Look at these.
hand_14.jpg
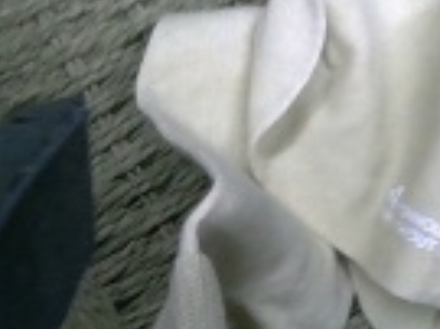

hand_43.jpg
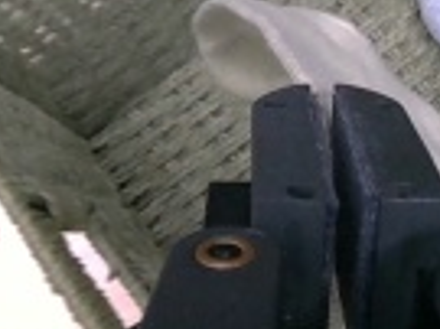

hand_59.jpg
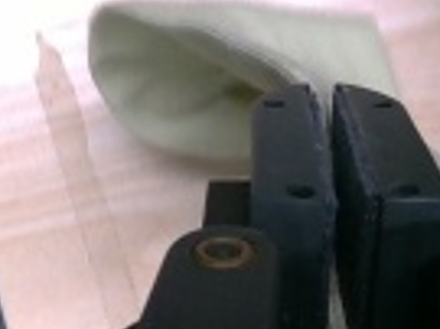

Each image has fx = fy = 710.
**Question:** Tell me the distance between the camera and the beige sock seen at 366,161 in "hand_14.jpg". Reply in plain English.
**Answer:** From where the picture was taken, the beige sock seen at 366,161 in "hand_14.jpg" is about 19.8 centimetres away.

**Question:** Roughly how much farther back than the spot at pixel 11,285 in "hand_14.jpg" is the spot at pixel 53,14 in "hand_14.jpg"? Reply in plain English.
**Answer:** From the camera, the spot at pixel 53,14 in "hand_14.jpg" is more distant than the spot at pixel 11,285 in "hand_14.jpg" by 15.3 centimetres.

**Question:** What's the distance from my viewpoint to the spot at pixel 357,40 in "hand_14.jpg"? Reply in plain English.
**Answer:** Judging by eye, the spot at pixel 357,40 in "hand_14.jpg" is 20.1 centimetres from the camera.

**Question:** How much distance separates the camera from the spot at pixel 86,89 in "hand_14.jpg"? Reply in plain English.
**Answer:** Judging by eye, the spot at pixel 86,89 in "hand_14.jpg" is 22.5 centimetres from the camera.

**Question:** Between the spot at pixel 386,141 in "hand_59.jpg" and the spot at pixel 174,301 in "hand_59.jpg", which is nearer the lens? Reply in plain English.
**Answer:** Of the spot at pixel 174,301 in "hand_59.jpg" and the spot at pixel 386,141 in "hand_59.jpg", the camera is closer to the spot at pixel 174,301 in "hand_59.jpg".

